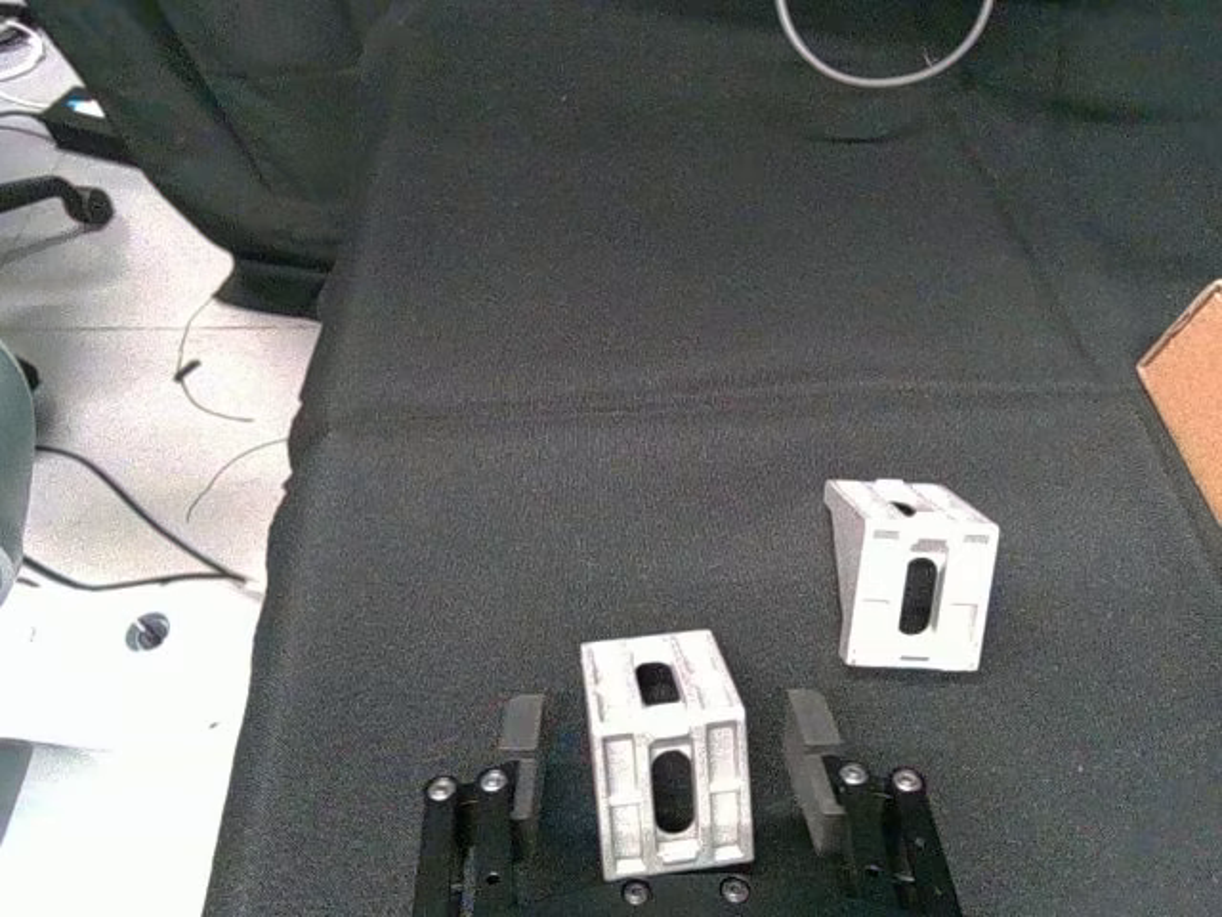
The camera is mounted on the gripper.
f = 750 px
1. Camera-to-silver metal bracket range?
Approx. 0.160 metres
